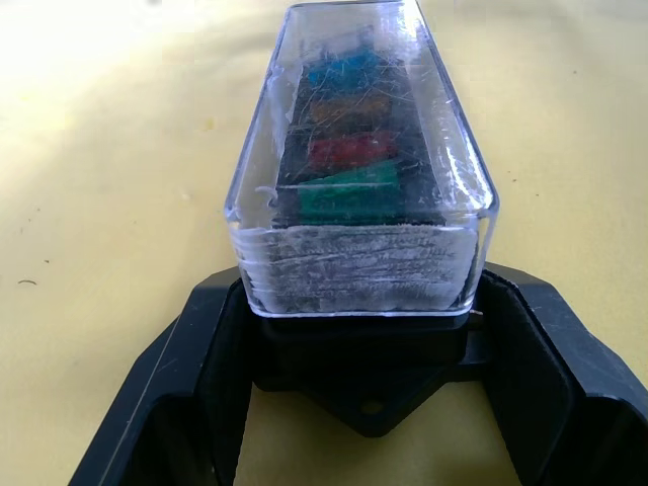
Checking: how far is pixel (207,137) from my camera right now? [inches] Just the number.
6.4
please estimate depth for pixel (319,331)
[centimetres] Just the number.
6.8
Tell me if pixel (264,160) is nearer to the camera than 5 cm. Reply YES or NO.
NO
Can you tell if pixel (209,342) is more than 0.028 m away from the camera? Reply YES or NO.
YES
